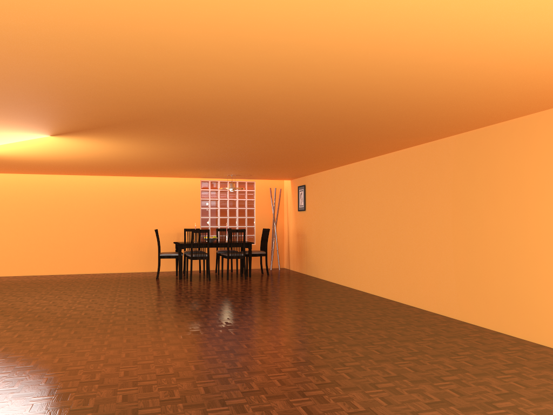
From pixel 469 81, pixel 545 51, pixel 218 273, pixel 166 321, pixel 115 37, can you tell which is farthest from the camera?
pixel 218 273

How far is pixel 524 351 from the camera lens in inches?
131

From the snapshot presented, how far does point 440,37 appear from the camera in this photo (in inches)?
83.0

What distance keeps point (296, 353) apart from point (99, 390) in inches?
51.7

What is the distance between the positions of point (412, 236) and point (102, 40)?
3.90 meters

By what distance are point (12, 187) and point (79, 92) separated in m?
6.21

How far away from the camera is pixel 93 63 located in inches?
96.3

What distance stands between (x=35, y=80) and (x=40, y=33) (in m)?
0.77

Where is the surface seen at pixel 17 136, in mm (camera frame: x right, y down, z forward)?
(-2427, -665, 4488)

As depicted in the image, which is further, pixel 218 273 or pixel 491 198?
pixel 218 273

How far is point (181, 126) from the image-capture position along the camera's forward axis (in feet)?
13.3

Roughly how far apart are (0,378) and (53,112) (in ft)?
6.05

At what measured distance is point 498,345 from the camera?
3511mm

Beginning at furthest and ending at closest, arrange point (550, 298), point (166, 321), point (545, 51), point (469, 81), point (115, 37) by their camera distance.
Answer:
point (166, 321)
point (550, 298)
point (469, 81)
point (545, 51)
point (115, 37)

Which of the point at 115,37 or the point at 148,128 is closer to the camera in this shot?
the point at 115,37

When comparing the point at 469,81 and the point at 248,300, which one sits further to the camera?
the point at 248,300

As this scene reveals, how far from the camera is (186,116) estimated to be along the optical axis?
366cm

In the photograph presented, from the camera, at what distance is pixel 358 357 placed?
3.20 metres

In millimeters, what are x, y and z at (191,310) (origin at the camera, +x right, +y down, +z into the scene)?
(-871, 1059, 4902)

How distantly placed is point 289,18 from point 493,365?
245cm

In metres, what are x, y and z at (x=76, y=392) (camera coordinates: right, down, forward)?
(-1.07, 0.98, 2.55)

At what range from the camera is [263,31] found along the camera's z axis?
80.5 inches

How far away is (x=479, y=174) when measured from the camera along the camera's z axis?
4.16m
